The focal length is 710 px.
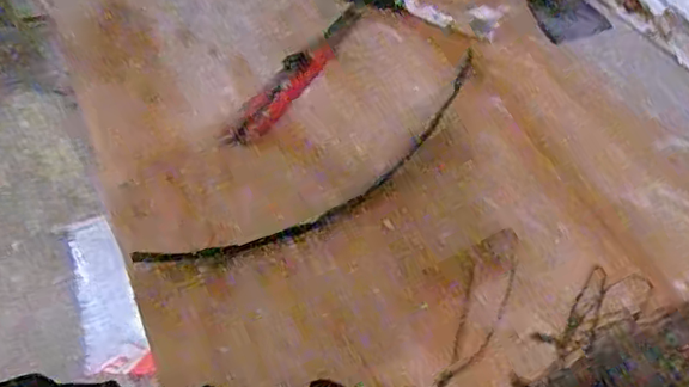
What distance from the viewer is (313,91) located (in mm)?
584

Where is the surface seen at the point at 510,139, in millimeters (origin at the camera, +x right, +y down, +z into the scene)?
(125, -41, 538)

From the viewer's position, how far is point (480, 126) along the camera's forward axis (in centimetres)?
54.1

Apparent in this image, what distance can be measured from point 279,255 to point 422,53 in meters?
0.24

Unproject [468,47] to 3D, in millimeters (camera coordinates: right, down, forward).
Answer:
(104, -123, 597)

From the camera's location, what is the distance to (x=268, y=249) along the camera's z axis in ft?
1.55

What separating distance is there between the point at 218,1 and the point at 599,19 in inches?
13.51

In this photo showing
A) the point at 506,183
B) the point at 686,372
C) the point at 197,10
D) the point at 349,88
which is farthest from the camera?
the point at 197,10

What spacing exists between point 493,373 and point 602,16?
35.7 cm

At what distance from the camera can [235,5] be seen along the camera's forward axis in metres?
0.67

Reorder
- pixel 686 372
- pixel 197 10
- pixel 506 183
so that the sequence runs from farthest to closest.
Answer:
pixel 197 10 > pixel 506 183 > pixel 686 372

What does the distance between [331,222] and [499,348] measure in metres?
0.14

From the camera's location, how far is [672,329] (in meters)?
0.40

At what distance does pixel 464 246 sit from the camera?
1.553 feet

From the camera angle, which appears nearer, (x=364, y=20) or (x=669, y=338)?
(x=669, y=338)

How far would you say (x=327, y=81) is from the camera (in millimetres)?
587

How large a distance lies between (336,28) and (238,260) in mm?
259

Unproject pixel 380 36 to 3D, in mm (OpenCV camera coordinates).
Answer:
(31, -135, 613)

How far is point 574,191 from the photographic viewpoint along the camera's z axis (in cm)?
50.7

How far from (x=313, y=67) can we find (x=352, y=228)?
0.560ft

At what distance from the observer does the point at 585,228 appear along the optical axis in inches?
18.69

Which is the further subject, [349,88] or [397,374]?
[349,88]
